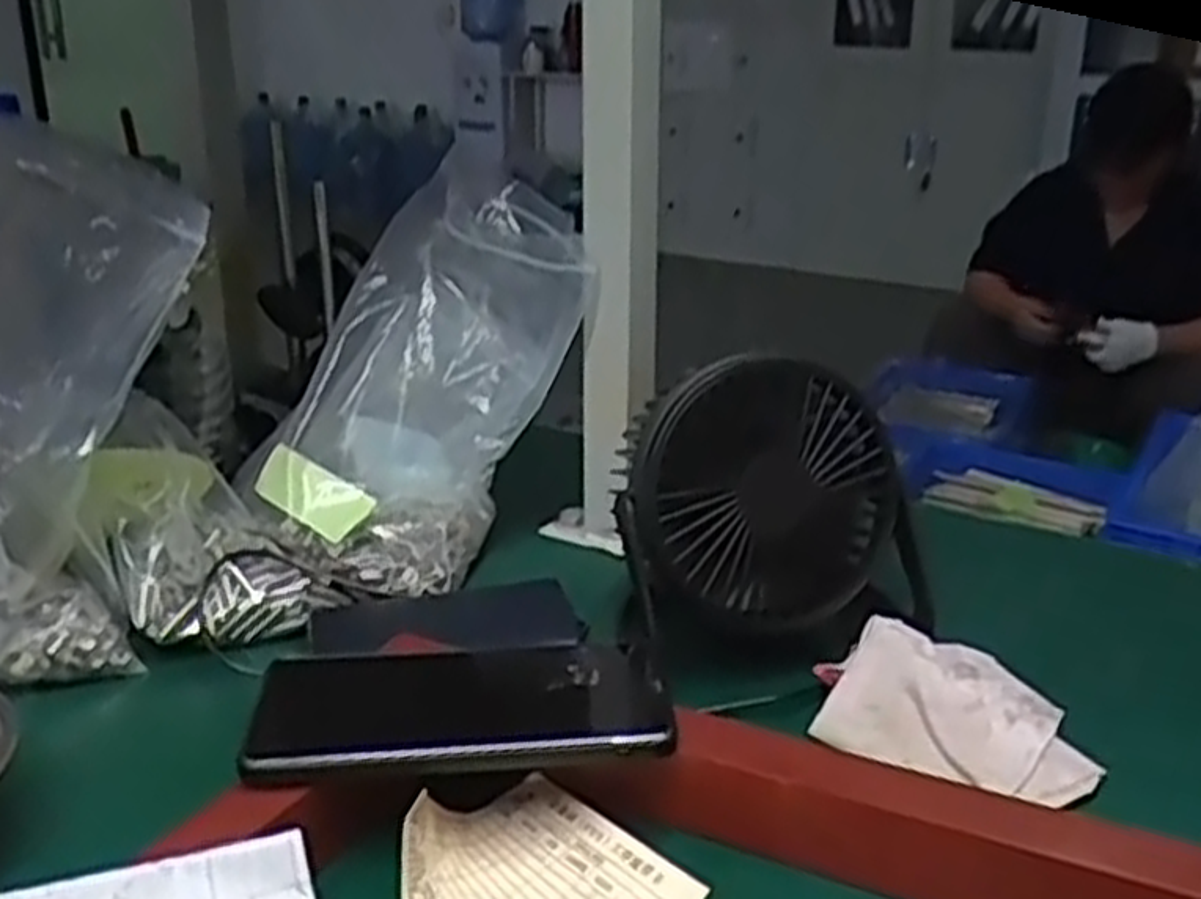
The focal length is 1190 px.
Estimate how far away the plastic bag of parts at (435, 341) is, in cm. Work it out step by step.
Endpoints: (542, 197), (319, 570)
Actual size ≈ 25.0 cm
Apparent size = √((542 - 319)² + (570 - 197)²) = 435 px
Distance from the camera = focal length · actual size / apparent size = 1190 · 25.0 / 435 = 68.4 cm
